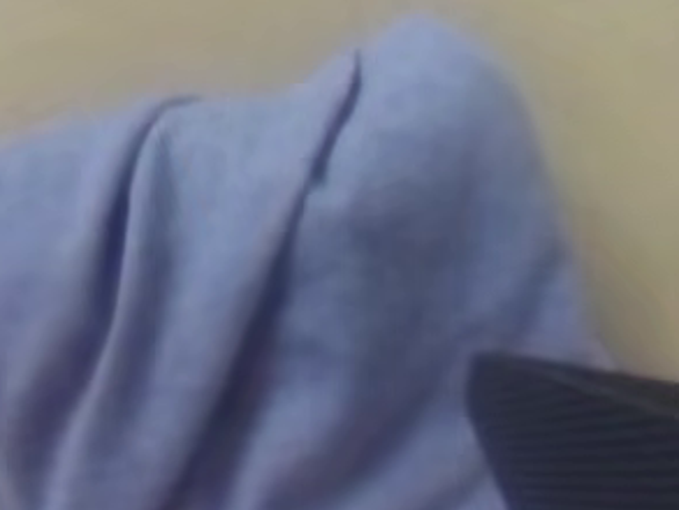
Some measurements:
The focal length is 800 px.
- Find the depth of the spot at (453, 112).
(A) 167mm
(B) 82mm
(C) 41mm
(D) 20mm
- A
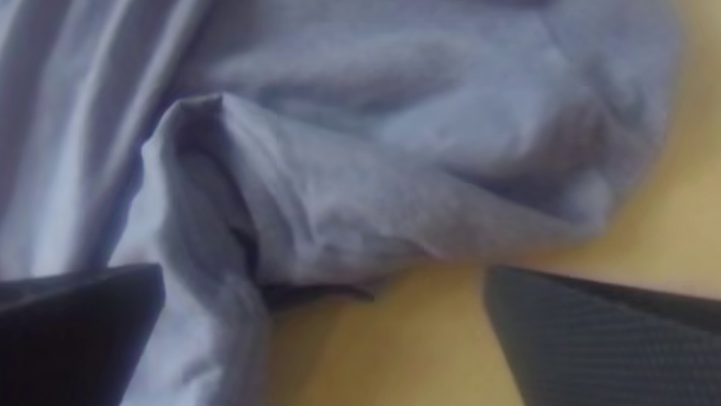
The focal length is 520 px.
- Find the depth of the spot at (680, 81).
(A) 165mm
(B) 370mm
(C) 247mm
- C
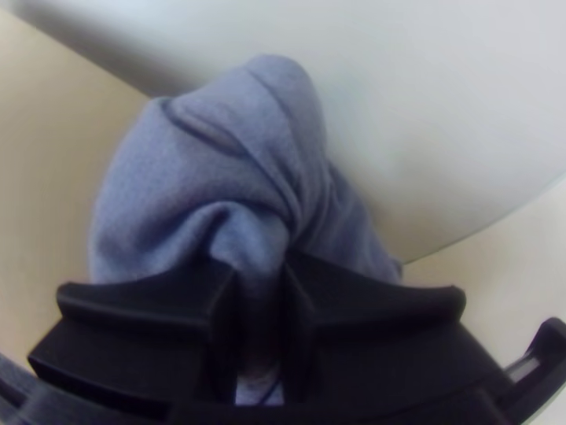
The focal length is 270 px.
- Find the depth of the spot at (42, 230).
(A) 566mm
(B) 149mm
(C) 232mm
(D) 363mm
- B
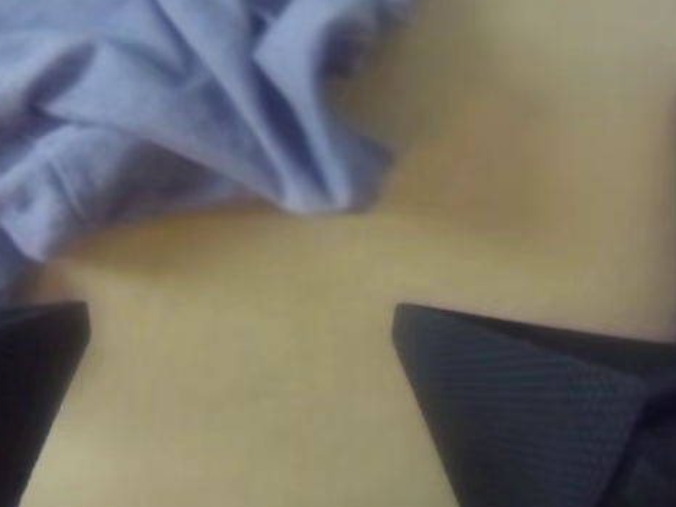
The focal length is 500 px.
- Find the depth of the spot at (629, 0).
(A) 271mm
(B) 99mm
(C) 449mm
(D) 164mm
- A
